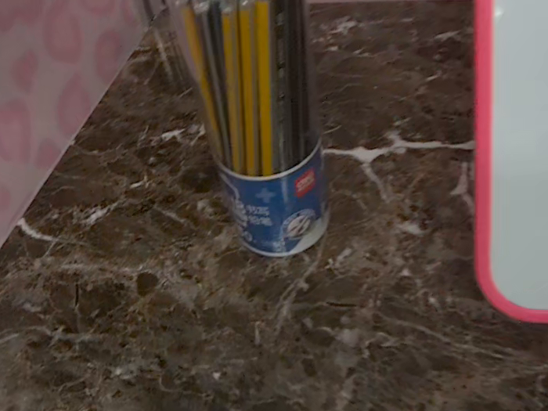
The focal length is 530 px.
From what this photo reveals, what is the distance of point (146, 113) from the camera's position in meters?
0.459

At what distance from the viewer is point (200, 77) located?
25.8 centimetres

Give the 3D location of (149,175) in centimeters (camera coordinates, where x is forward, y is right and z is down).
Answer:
(40.9, -10.1, -2.4)

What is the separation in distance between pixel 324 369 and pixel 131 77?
32.9cm

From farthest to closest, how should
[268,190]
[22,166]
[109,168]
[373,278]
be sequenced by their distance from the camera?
[22,166] > [109,168] > [373,278] > [268,190]

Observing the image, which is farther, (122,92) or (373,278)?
(122,92)

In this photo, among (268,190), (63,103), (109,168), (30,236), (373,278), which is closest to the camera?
(268,190)

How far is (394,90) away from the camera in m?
0.422

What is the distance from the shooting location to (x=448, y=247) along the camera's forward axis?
0.329 m

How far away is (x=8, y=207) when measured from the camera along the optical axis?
0.446 meters

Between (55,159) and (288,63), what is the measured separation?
1.092 ft

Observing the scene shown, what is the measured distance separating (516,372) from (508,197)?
0.338 feet

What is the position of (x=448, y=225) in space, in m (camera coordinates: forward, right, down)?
(0.338, 0.104, 0.009)

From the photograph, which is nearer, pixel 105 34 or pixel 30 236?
pixel 30 236

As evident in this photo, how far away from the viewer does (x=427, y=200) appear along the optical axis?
35.2cm

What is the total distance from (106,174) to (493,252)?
0.299 metres

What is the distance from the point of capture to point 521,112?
0.206m

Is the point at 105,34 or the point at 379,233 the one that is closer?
the point at 379,233

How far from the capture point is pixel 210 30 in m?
0.229

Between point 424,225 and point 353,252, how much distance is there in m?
0.047

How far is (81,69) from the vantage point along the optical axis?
51.8 centimetres

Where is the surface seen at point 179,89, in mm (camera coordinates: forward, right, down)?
(473, -90, -102)

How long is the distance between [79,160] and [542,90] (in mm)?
352
